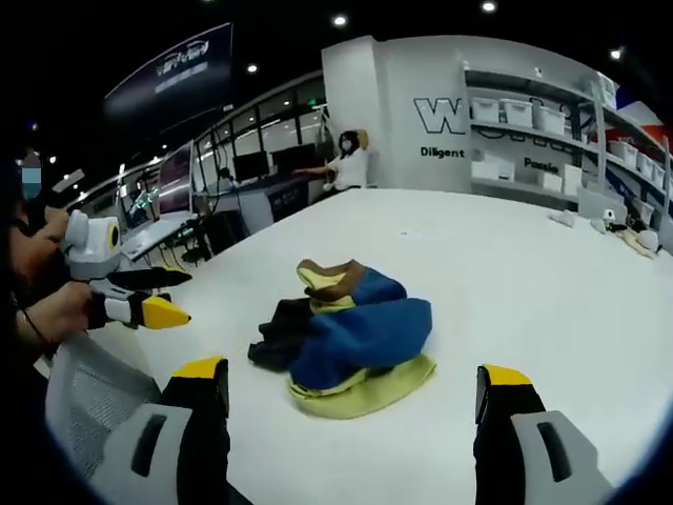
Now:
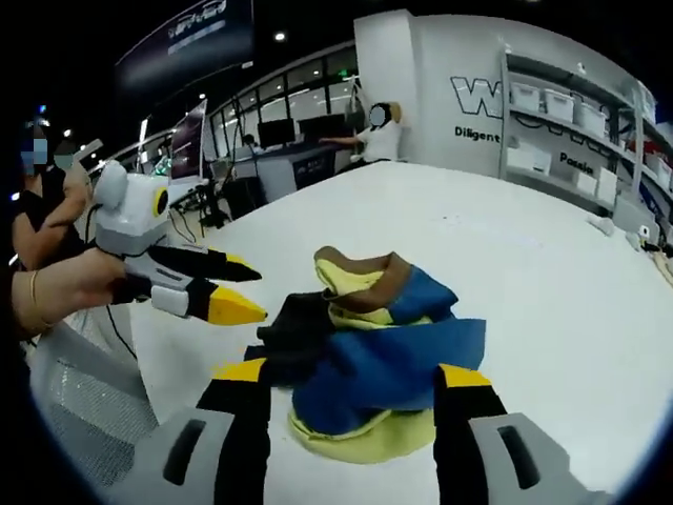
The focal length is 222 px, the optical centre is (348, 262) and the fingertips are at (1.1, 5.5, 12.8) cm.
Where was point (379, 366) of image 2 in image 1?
[349, 334]
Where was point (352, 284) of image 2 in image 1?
[325, 282]
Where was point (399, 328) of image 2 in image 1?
[359, 307]
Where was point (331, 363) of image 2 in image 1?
[314, 337]
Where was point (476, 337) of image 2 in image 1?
[422, 311]
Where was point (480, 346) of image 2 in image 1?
[426, 318]
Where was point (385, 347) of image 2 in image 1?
[351, 321]
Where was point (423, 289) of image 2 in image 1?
[374, 282]
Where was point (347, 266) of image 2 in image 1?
[321, 272]
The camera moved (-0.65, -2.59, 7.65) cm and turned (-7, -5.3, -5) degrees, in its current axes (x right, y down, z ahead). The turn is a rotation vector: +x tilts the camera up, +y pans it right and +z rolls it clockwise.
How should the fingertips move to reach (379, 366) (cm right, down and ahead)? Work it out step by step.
Match in image 1: (349, 334)
Lens distortion: too large to triangulate
Depth ≈ 12.6 cm
Right of the camera ≈ 1.9 cm
Down from the camera ≈ 6.4 cm
Offset = (right, down, depth) − fingertips = (1.9, 6.4, 12.6) − (1.1, 5.5, 12.8) = (0.8, 0.9, -0.2) cm
Would closing now pinch that exact spot? yes
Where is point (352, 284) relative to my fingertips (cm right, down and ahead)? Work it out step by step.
Match in image 1: (325, 282)
Lens distortion: small
Corrected for the turn = (325, 282) rotated by (7, 5.3, 5) degrees = (345, 254)
Disparity in y = 254 − 284 = -30 px
Pixels from centre = 254 − 262 = -8 px
Depth = (focal length × move down − pixels from centre × move ahead) ÷ disparity = (222 × (-2.59) − (-8) × 7.65) ÷ (-30) = (-574.98 − (-61.2)) ÷ (-30) = -513.78 ÷ (-30) = 17.1 cm
Right of the camera = (x − centre x) × depth ÷ focal length = (352 − 348) × 17.1 ÷ 222 = 0.3 cm
Down from the camera = (y − centre y) × depth ÷ focal length = (284 − 262) × 17.1 ÷ 222 = 1.7 cm
Offset = (right, down, depth) − fingertips = (0.3, 1.7, 17.1) − (1.1, 5.5, 12.8) = (-0.8, -3.8, 4.3) cm
Would closing now pinch that exact spot? no
